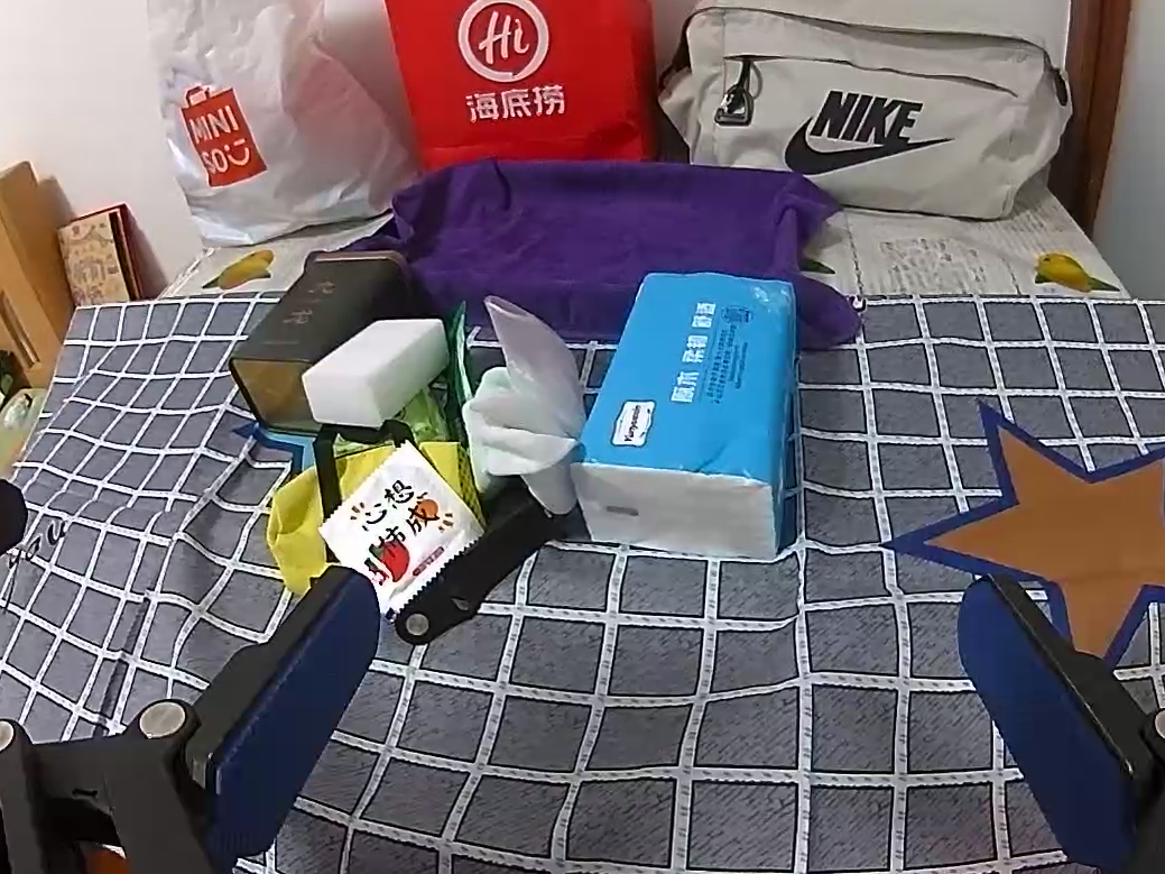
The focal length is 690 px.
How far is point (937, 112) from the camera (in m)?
0.525
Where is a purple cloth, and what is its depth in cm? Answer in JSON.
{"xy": [563, 238], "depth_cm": 55.0}
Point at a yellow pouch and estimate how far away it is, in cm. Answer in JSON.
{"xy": [295, 512], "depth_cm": 30.3}
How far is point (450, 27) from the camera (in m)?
0.544
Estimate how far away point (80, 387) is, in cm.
44.1
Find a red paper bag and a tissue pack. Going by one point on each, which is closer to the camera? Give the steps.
Red paper bag: pixel (519, 15), depth ≈ 53.3 cm
Tissue pack: pixel (687, 430), depth ≈ 29.7 cm
Depths: 29.7 < 53.3
Closer: tissue pack
